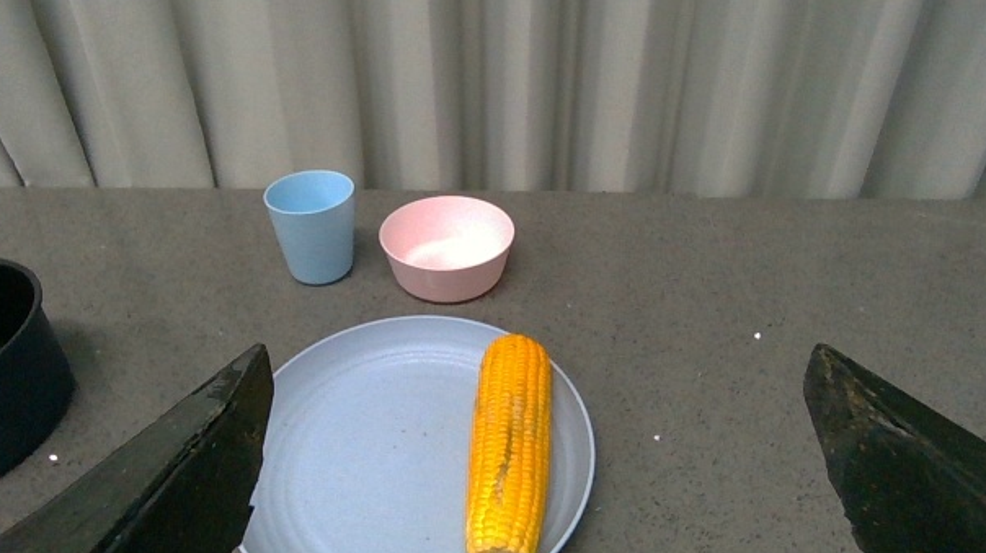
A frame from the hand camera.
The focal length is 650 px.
tcp to the corn near (x=510, y=455) along the approach axis, how far
(1) 17.5 cm (2) 47.9 cm (3) 28.9 cm (4) 79.2 cm
(1) 17.5 cm

In the wrist image, what vertical offset does the corn near (x=510, y=455) have from the end effector's pointing axis?
(1) 23.3 cm down (2) 23.3 cm up
(1) 23.3 cm down

